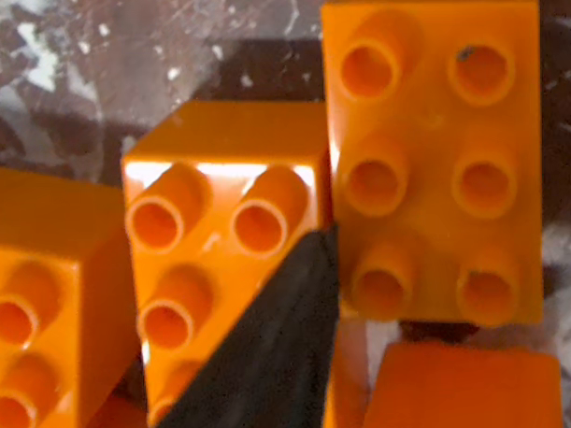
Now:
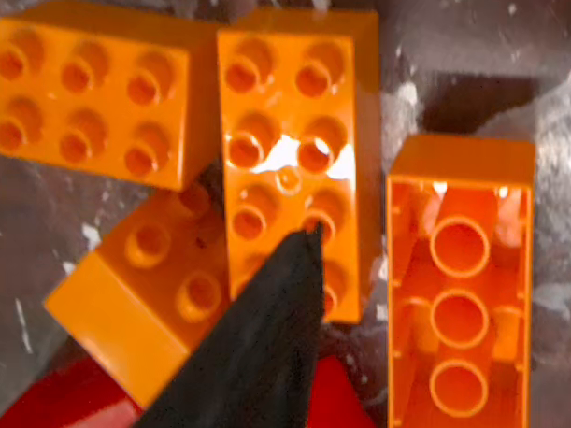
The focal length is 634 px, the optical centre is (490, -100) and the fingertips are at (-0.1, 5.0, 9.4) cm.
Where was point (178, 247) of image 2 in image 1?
out of view
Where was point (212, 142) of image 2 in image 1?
[124, 340]
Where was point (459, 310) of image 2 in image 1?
out of view
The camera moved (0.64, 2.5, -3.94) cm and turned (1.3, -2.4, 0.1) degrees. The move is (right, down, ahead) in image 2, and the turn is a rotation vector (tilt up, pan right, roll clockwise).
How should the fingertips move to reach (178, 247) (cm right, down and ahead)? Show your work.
In image 1: out of view, so can't triangulate
Depth ≈ 15.1 cm
Right of the camera ≈ -7.4 cm
Down from the camera ≈ 7.7 cm
From the fingertips = (right, down, depth) - fingertips = (-7.4, 7.7, 15.1) - (-0.1, 5.0, 9.4) = (-7.3, 2.7, 5.7) cm
Between the fingers? no
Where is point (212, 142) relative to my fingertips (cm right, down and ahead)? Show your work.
In image 1: (124, 340)
Lens distortion: small
With the camera's turn undone = (124, 340) rotated by (-1.3, 2.4, -0.1) degrees = (154, 352)
Parallax in y = 352 - 142 = 210 px
Pixels from centre = 352 - (-100) = 452 px
Depth = (focal length · move down - pixels from centre · move ahead) / parallax = (634 · 2.5 - 452 · (-3.94)) / 210 = (1585 - (-1780.88)) / 210 = 3365.88 / 210 = 16.0 cm
Right of the camera ≈ -7.0 cm
Down from the camera ≈ 5.7 cm
From the fingertips = (right, down, depth) - fingertips = (-7.0, 5.7, 16.0) - (-0.1, 5.0, 9.4) = (-6.9, 0.7, 6.6) cm
Between the fingers? no
